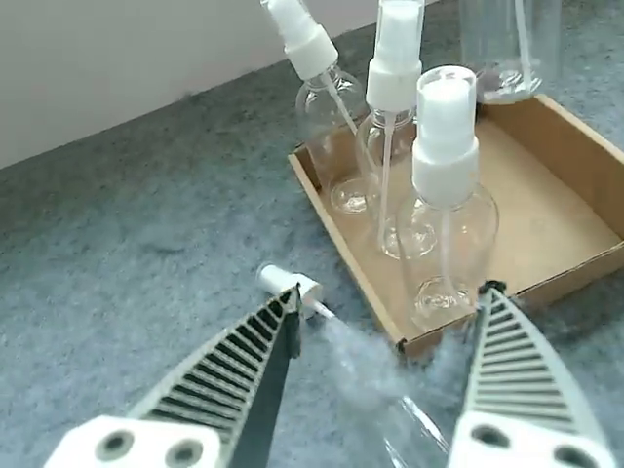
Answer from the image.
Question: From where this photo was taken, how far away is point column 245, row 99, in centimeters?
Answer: 41.4 cm

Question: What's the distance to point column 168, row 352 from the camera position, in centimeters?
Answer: 27.3 cm

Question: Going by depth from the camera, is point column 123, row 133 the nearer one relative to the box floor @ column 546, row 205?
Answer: No

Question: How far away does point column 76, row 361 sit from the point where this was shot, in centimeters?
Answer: 28.6 cm

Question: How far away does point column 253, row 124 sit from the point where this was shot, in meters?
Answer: 0.388 m

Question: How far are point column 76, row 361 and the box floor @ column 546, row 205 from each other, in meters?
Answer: 0.311 m

